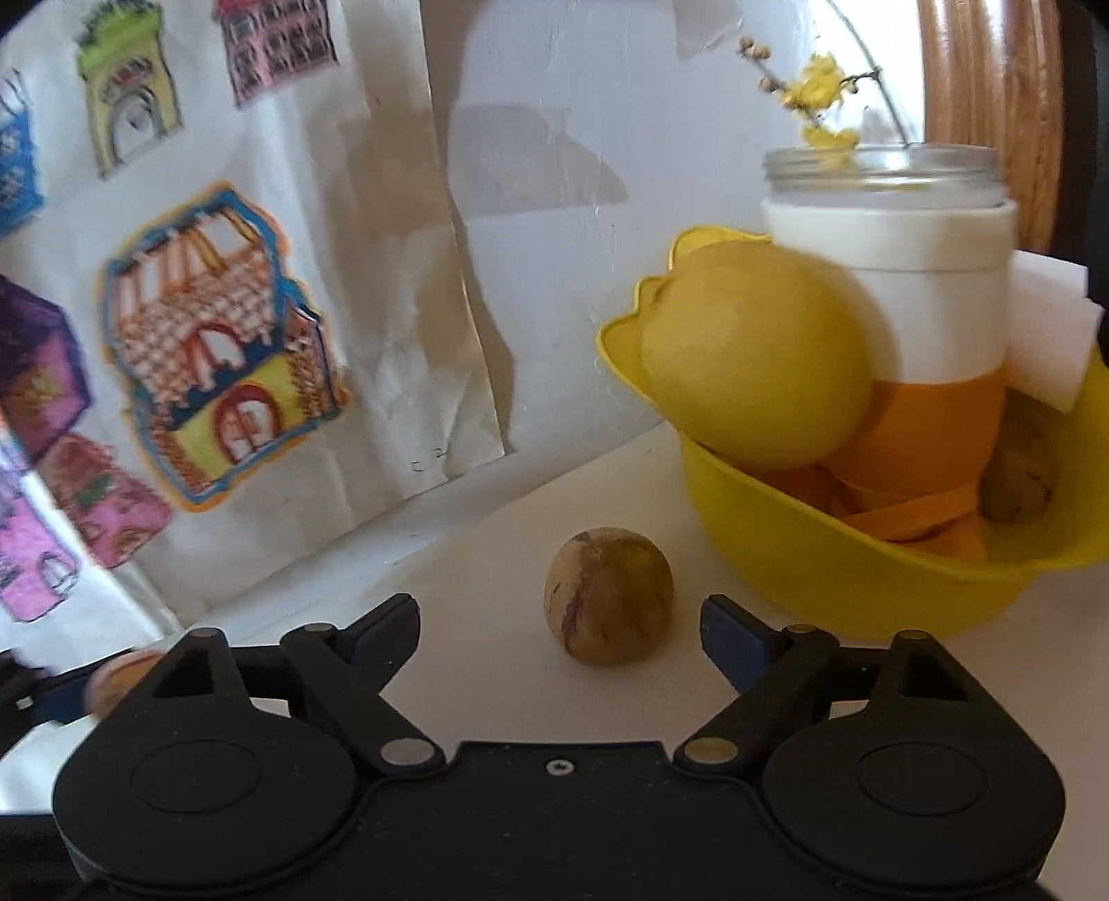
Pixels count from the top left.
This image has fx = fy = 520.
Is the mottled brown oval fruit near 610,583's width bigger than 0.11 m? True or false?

false

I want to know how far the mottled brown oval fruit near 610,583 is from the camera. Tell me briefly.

Its depth is about 0.172 m.

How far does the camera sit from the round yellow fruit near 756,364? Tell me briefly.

That's 0.101 m.

